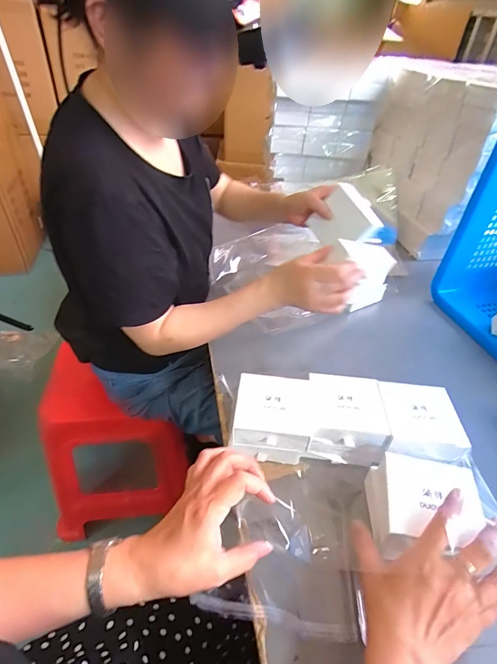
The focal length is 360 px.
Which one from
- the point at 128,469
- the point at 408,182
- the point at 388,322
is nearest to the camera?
the point at 388,322

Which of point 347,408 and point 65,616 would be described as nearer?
point 65,616

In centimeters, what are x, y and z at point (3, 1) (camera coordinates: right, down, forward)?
(-132.0, -178.1, 196.7)

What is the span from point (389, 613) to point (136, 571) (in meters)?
0.210

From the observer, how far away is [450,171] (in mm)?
825

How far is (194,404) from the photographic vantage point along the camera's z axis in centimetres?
74.9

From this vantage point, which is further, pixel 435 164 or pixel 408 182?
pixel 408 182

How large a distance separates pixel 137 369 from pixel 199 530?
454 millimetres

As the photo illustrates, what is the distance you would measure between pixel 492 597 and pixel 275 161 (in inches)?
42.92

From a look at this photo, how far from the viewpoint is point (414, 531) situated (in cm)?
34.8

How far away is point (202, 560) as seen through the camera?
0.301 m

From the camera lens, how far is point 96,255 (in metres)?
0.459

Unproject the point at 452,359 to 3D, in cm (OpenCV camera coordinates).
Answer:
(36.6, 4.9, 65.4)

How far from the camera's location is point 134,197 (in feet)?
1.471

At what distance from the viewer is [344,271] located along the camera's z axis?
494 mm

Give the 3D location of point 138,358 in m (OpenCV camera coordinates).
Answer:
(-0.207, 0.049, 0.685)

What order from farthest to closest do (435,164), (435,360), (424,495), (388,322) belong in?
(435,164), (388,322), (435,360), (424,495)

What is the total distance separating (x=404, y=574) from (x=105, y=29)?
61.0cm

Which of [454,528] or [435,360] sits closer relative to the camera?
[454,528]

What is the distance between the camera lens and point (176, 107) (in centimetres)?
52.6

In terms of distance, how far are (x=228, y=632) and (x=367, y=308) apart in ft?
1.959

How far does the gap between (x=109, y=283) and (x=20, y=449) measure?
1084mm

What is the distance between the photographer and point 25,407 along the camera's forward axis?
4.535 ft
